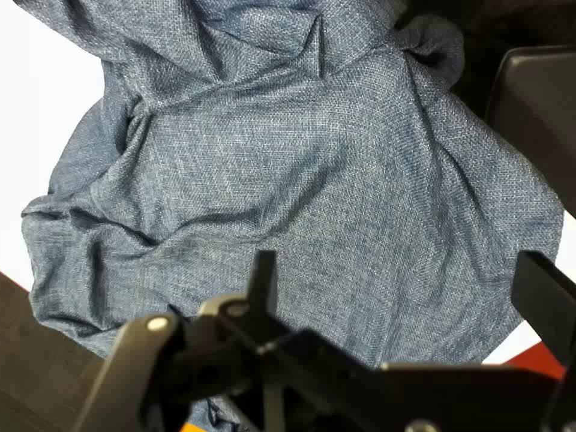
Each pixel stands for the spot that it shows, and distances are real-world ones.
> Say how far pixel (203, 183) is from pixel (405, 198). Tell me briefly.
Going straight from pixel (203, 183) to pixel (405, 198) covers 11.2 inches.
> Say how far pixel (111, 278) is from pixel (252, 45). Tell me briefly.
Going straight from pixel (111, 278) to pixel (252, 45) covers 18.3 inches.
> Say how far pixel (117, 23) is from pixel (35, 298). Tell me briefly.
Going straight from pixel (117, 23) to pixel (35, 298) covers 20.5 inches.
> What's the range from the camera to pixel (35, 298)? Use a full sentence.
Relative to the camera, pixel (35, 298) sits at a depth of 31.8 inches.
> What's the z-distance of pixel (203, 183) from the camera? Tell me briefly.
The depth of pixel (203, 183) is 25.0 inches.
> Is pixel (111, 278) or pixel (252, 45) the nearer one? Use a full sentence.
Of pixel (252, 45) and pixel (111, 278), the one nearer the lens is pixel (252, 45).
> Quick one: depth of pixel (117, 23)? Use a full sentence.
From the viewpoint of this photo, pixel (117, 23) is 21.5 inches away.
